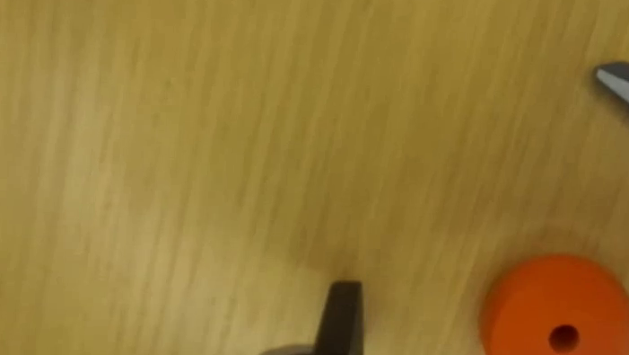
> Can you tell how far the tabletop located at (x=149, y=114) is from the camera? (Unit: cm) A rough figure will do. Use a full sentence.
The range from the camera to the tabletop located at (x=149, y=114) is 15 centimetres.
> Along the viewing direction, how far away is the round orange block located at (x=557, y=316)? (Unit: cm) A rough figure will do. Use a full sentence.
The estimated depth of the round orange block located at (x=557, y=316) from the camera is 15 centimetres.
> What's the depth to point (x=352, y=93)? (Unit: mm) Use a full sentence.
Seen from the camera, point (x=352, y=93) lies at a depth of 147 millimetres.
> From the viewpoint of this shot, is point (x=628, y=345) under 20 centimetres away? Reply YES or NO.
YES
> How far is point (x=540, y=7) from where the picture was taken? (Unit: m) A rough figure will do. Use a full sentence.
The range from the camera to point (x=540, y=7) is 0.14 metres.
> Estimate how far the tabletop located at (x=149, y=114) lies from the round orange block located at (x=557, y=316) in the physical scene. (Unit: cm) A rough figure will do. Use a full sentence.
The straight-line distance between the round orange block located at (x=557, y=316) and the tabletop located at (x=149, y=114) is 10 centimetres.
